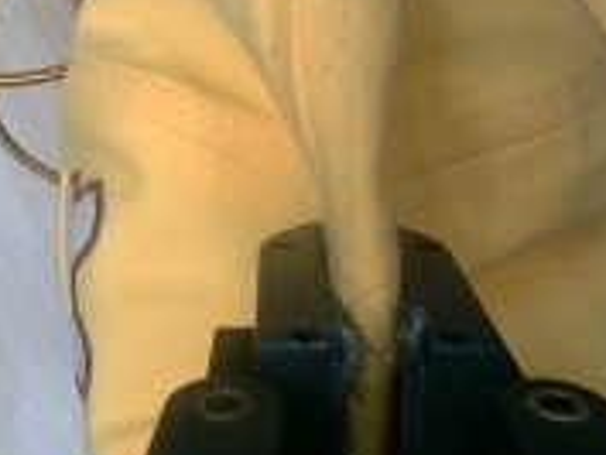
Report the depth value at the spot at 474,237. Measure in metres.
0.154 metres

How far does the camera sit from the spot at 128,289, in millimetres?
147 millimetres

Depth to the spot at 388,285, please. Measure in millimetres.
91 millimetres

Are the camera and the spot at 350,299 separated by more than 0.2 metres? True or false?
false

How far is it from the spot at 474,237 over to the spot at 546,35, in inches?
1.9 inches

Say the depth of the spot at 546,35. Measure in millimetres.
167 millimetres

